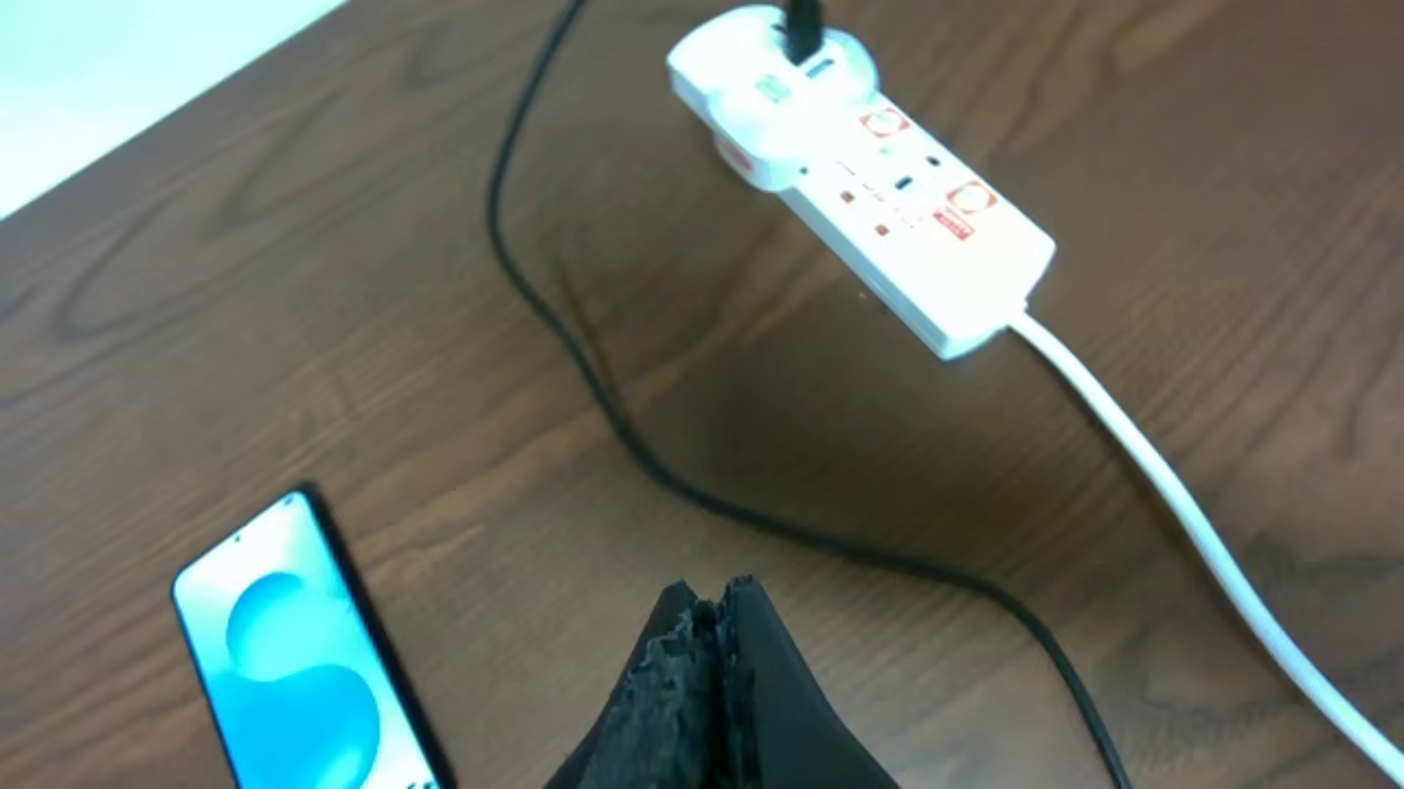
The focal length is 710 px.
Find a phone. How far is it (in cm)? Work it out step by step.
Position in the image: (319, 715)
Endpoints: (212, 713), (383, 633)
Size in pixels = √((383 − 212)² + (713 − 633)²) = 189 px
Real size ≈ 7.6 cm
Distance from the camera = focal length × real size ÷ size in pixels = 710 × 7.6 ÷ 189 = 28.6 cm
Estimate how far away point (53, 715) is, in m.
0.311
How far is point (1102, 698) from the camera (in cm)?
24.8
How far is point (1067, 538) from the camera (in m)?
0.268
